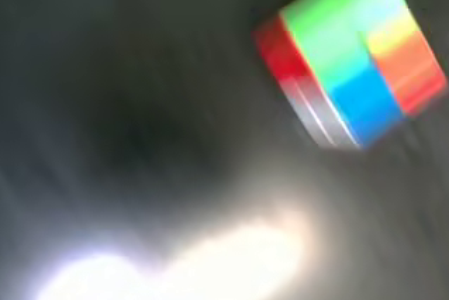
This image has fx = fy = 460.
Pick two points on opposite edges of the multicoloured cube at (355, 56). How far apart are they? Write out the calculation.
Physical size ≈ 6.7 cm
Edge pixels: (287, 99), (415, 20)
Size in the image = √((415 - 287)² + (99 - 20)²) = 150 px
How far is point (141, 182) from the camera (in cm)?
21.6
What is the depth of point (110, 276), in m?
0.22
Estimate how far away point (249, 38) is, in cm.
22.1
